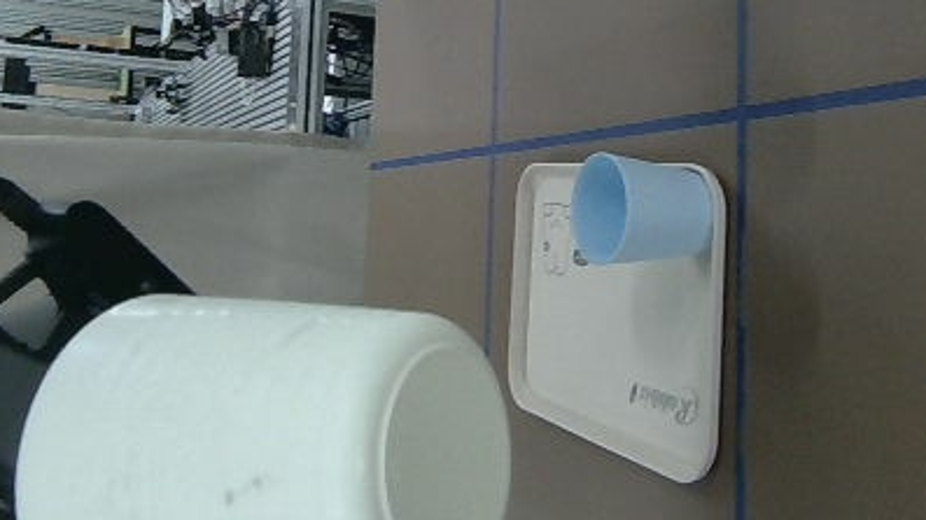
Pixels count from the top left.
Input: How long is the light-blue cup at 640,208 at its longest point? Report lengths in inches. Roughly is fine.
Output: approx. 4 in
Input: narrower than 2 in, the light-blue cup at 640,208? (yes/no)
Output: no
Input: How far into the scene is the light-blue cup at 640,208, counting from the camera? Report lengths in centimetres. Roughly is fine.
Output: approx. 70 cm
